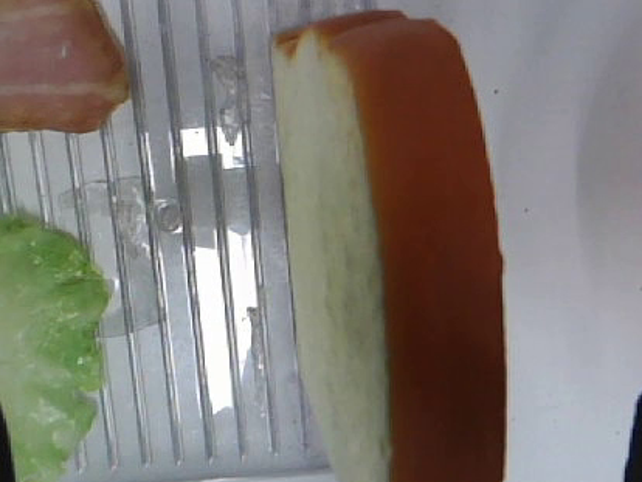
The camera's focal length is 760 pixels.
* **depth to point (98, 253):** 9.8in.
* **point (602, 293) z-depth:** 10.1in.
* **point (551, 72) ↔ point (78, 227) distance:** 6.3in.
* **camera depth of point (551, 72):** 9.6in.
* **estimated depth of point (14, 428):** 9.4in.
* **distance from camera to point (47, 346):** 9.6in.
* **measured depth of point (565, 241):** 10.0in.
